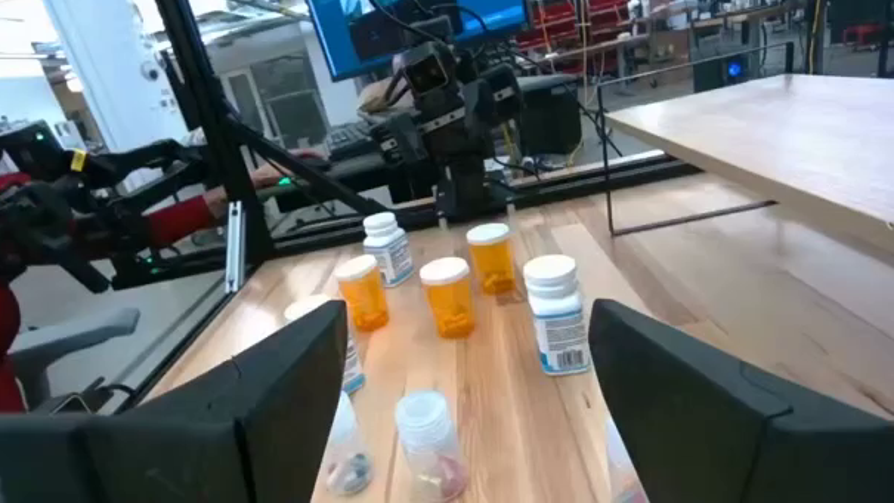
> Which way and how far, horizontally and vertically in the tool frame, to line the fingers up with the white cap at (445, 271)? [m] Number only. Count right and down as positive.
0.009, 0.122
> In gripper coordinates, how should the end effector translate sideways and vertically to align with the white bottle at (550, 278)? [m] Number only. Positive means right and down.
0.079, 0.089
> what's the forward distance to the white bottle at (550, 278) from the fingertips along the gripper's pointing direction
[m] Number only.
0.216
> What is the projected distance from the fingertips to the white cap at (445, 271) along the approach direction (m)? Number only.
0.304
